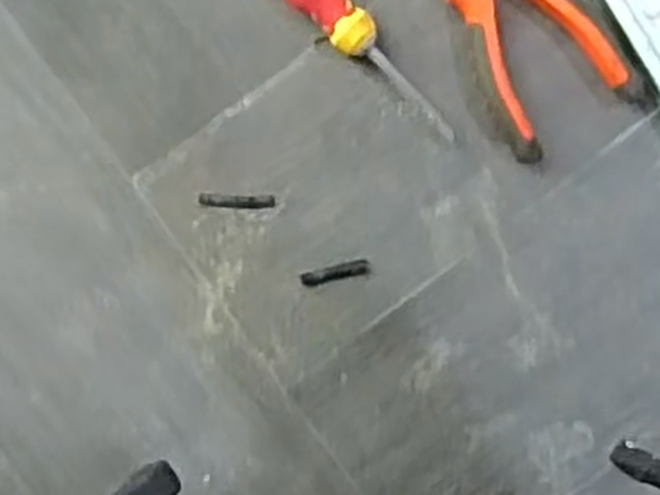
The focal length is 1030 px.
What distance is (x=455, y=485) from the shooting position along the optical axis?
60.8 centimetres

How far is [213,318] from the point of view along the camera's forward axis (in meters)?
0.601

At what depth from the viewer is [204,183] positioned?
1.982ft

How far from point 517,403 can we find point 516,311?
0.055 meters

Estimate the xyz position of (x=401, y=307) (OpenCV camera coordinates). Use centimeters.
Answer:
(4.2, 3.5, 60.5)

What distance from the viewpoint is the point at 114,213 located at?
601 millimetres

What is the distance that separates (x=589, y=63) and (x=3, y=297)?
371 mm

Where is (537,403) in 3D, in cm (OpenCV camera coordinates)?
(12.3, 9.3, 61.2)

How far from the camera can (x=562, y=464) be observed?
24.08 inches

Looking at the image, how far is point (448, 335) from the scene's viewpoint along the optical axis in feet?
1.999

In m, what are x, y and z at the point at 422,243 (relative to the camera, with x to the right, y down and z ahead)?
(0.055, -0.002, 0.608)

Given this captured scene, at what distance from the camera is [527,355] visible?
2.008ft

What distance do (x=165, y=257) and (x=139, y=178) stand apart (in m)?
0.049

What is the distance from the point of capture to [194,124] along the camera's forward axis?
605 millimetres

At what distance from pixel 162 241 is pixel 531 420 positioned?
0.243 m

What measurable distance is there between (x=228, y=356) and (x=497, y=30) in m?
0.245

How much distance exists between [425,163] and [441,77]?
0.052 m

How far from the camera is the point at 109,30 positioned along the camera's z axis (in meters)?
0.604
